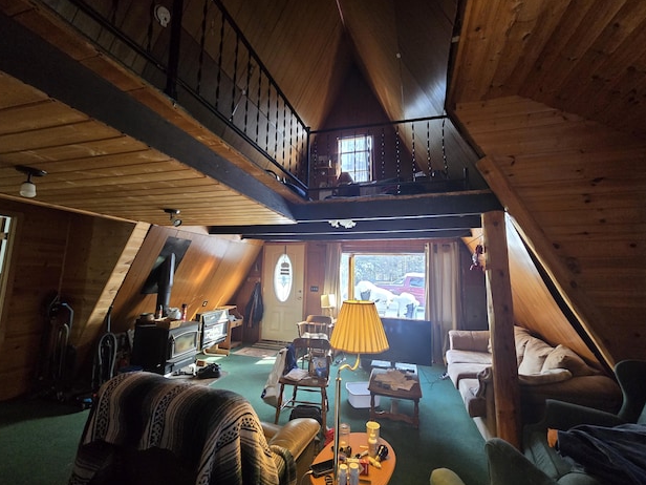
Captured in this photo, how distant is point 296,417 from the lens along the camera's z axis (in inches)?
106

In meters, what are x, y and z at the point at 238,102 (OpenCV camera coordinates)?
(-1.15, -1.90, 3.82)

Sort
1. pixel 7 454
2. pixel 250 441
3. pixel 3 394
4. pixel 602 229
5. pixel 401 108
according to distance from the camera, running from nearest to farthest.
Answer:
pixel 250 441
pixel 602 229
pixel 7 454
pixel 3 394
pixel 401 108

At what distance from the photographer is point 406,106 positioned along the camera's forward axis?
442 cm

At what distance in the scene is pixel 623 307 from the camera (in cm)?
197

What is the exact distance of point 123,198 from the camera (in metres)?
2.39

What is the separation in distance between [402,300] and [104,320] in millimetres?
5164

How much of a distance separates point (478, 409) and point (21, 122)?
12.3ft

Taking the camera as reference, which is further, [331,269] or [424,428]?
[331,269]

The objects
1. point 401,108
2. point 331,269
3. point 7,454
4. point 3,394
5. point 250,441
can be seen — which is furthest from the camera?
point 331,269

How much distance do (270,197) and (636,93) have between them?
2.54 meters

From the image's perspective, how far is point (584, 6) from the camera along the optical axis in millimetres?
1195

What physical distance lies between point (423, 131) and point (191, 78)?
3.15 meters

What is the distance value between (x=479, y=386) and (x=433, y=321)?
2792 millimetres

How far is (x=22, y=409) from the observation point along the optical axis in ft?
9.99

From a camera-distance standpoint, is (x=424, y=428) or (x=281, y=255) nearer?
(x=424, y=428)

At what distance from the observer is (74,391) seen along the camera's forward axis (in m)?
3.38

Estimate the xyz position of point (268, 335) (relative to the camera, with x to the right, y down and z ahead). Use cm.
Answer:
(-126, 218, 651)

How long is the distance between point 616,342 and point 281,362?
9.76 ft

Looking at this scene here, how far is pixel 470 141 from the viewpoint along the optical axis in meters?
2.05

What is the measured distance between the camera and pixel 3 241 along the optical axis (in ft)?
10.7

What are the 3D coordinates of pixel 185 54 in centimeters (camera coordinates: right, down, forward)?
(-143, -196, 293)

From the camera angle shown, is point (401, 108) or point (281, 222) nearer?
point (281, 222)
